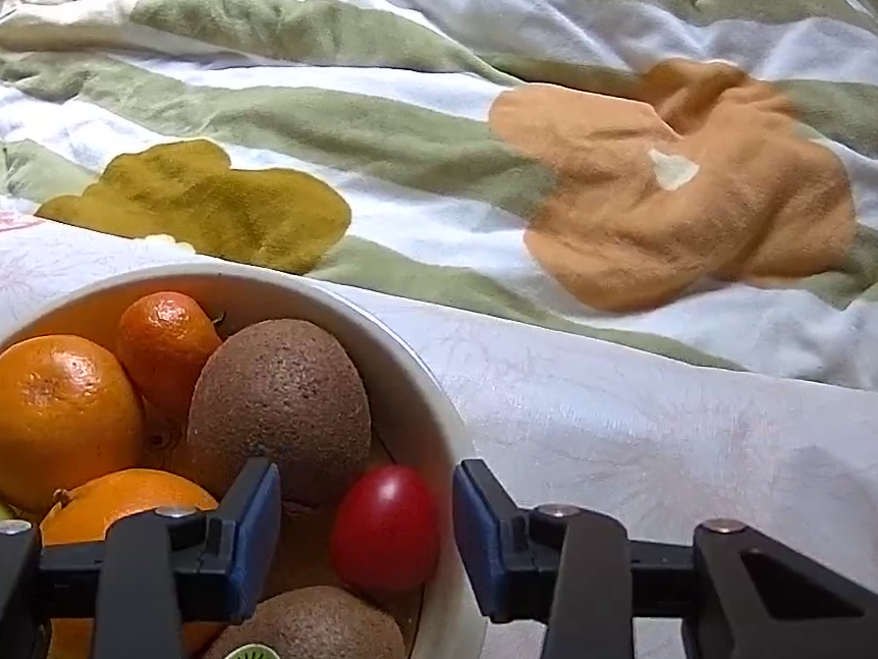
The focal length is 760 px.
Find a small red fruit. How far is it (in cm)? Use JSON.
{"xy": [385, 530], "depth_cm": 18.9}
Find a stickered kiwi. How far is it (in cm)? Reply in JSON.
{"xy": [322, 640], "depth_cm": 16.5}
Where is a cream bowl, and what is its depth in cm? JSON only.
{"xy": [449, 410], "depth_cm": 20.4}
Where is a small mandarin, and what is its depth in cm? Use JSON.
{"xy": [169, 349], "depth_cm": 22.9}
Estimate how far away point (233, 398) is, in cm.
20.8
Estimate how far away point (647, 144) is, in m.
0.532
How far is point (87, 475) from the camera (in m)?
0.205
